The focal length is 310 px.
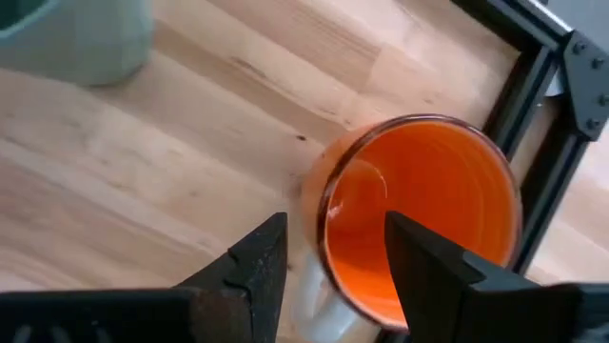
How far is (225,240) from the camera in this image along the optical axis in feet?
0.688

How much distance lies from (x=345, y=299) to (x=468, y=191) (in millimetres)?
82

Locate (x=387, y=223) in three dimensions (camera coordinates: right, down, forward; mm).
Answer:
(26, 17, 104)

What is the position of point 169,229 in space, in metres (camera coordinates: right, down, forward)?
(-0.092, 0.037, 0.202)

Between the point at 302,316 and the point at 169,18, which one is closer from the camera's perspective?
the point at 169,18

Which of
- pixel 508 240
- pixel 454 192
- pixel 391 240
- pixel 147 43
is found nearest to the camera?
pixel 391 240

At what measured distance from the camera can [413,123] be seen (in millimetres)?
123

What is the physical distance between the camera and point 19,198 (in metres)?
0.185

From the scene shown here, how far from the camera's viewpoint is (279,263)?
0.282 feet

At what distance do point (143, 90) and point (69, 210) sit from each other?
0.087 m

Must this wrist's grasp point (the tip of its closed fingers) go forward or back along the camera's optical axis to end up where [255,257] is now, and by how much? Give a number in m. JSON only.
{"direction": "back", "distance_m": 0.038}

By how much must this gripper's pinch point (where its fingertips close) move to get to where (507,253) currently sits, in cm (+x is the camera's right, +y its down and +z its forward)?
(7.5, 1.7, 2.5)

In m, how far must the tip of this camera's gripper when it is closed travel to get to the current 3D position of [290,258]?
0.120

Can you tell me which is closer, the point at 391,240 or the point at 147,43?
the point at 391,240

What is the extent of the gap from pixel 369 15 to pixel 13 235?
269 millimetres

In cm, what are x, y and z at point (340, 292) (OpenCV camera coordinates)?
(1.1, 4.5, 11.6)

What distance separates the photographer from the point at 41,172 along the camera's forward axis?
186 millimetres

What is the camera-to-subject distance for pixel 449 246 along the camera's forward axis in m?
0.079

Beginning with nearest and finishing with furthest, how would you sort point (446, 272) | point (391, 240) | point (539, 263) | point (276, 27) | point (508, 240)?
point (446, 272), point (391, 240), point (508, 240), point (276, 27), point (539, 263)

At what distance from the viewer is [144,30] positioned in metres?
0.172

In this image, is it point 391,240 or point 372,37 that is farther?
point 372,37

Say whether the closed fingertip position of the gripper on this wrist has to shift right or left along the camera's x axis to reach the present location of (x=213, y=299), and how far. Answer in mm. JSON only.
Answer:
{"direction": "left", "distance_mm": 24}

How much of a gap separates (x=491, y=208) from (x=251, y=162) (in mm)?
142

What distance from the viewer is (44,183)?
18.7 centimetres

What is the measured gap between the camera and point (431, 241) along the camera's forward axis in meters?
0.082

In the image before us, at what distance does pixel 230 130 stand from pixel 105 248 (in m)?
0.109

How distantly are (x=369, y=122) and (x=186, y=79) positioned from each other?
0.127 m
